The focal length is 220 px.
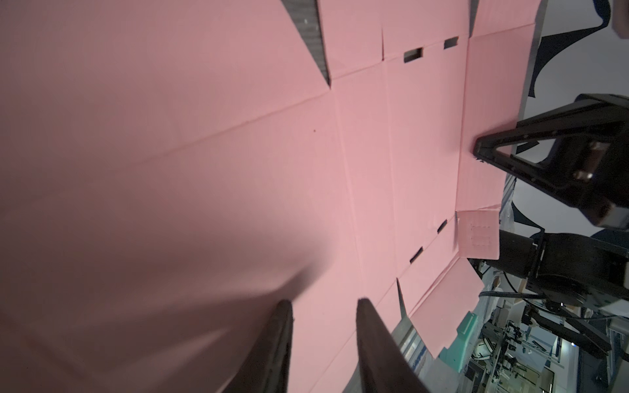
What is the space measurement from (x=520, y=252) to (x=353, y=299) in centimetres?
35.2

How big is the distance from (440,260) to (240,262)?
8.78 inches

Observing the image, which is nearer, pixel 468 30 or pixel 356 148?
pixel 356 148

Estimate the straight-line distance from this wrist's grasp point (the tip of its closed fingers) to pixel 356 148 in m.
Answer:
0.07

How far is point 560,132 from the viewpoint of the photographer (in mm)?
156

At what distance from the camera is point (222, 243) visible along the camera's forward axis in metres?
0.07

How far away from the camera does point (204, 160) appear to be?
0.06 metres

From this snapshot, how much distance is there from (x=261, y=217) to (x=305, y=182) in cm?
2.2

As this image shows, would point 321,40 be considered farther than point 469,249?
No

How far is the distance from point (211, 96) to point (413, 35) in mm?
112

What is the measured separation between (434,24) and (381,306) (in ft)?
0.59

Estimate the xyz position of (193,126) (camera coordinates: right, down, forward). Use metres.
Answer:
(-0.035, -0.016, 0.060)

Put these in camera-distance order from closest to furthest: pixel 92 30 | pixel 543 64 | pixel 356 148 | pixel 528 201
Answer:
pixel 92 30
pixel 356 148
pixel 543 64
pixel 528 201

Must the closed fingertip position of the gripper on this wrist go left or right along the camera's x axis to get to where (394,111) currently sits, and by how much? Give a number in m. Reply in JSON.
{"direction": "right", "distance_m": 0.041}

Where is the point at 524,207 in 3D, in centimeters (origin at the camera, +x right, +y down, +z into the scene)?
(54.5, 5.2, 59.5)

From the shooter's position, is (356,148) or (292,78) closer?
(292,78)

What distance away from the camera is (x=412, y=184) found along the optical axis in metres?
0.15

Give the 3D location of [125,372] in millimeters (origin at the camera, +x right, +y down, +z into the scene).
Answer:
(-54, 48, 61)

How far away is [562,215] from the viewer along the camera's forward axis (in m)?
0.54

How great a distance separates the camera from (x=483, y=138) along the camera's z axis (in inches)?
7.24

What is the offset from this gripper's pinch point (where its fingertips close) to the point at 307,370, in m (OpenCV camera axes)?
(-0.007, 0.041, 0.024)

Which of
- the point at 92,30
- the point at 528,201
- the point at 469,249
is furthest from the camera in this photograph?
the point at 528,201

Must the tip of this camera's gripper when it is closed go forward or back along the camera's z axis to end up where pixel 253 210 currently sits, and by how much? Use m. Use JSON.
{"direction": "back", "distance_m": 0.017}

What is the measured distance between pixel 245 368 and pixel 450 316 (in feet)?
0.85

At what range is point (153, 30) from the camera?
0.167 feet

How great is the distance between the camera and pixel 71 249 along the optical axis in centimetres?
4.9

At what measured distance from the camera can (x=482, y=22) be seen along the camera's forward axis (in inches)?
6.10
